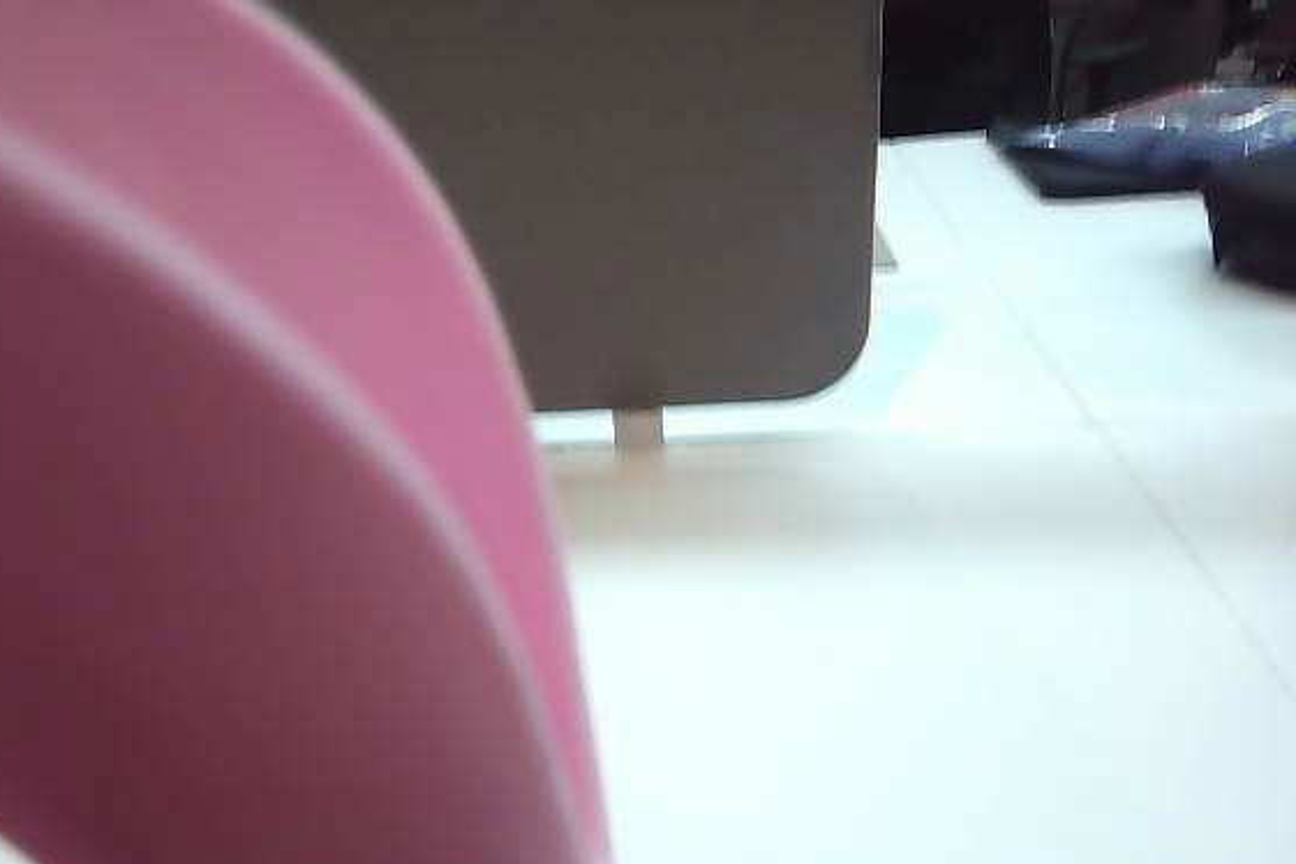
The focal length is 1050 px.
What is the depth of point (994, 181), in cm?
88.8
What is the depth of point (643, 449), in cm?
49.3
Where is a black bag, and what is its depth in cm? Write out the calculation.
Pixel: (1253, 190)
Edges: (1249, 158), (1249, 276)
Apparent size = 276 - 158 = 118 px
Physical size ≈ 7.2 cm
Depth = focal length * physical size / apparent size = 1050 * 7.2 / 118 = 64.1 cm
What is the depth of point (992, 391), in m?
0.511
